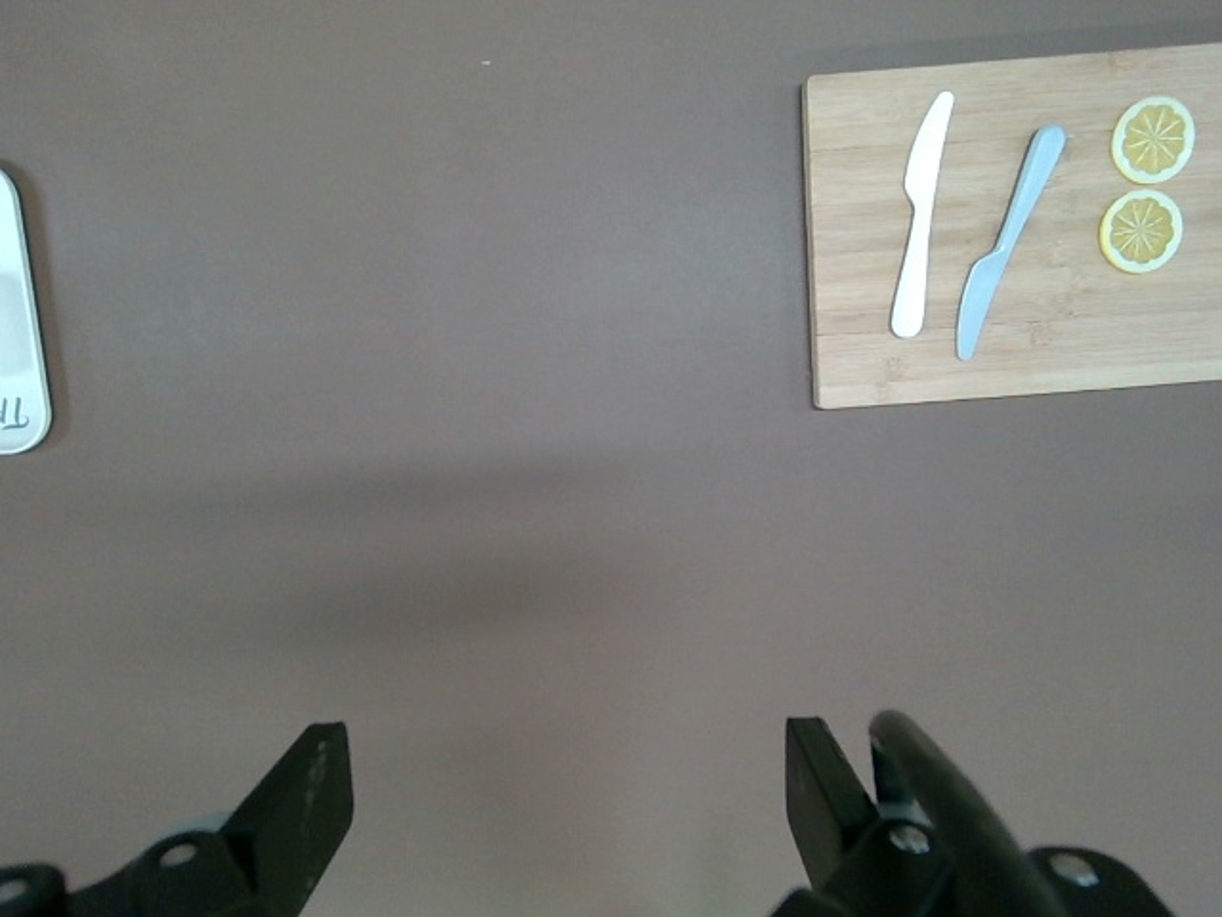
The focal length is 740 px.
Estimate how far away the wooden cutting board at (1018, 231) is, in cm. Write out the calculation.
Real size ~ 24.1 cm
Edges: (1006, 61), (1030, 392)
Size in the image = sqrt((1030 - 1006)**2 + (392 - 61)**2) = 332 px
Depth = focal length * real size / size in the image = 740 * 24.1 / 332 = 53.7 cm
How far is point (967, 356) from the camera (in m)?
0.557
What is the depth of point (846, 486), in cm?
58.0
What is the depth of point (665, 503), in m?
0.581
